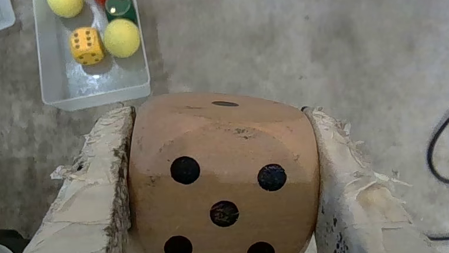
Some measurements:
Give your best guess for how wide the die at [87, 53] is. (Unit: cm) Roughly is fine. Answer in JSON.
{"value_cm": 5}
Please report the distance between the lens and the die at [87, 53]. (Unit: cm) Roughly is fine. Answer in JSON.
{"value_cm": 66}
